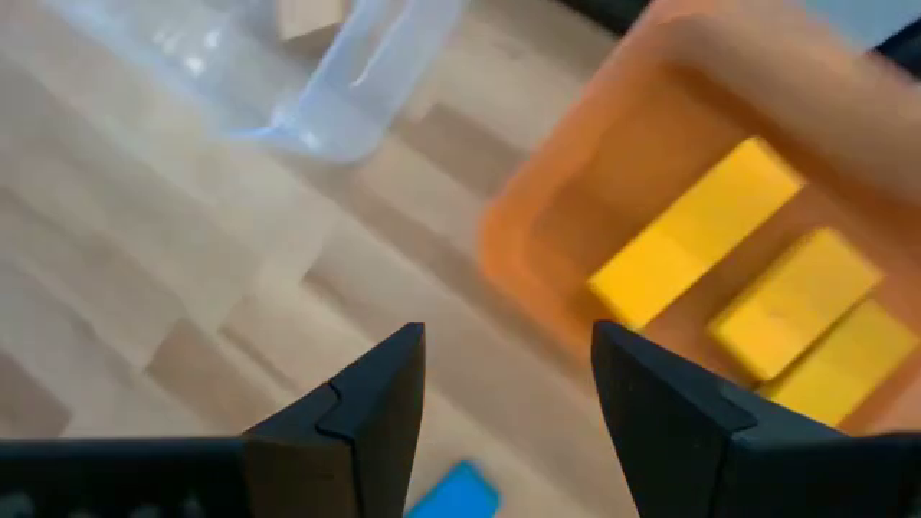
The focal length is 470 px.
### Along the approach axis only, how far from the fingertips to the orange bin at 587,209, in m? Digits only.
0.12

### Which way to the orange bin at 587,209 from the tool tip, left or right?
right

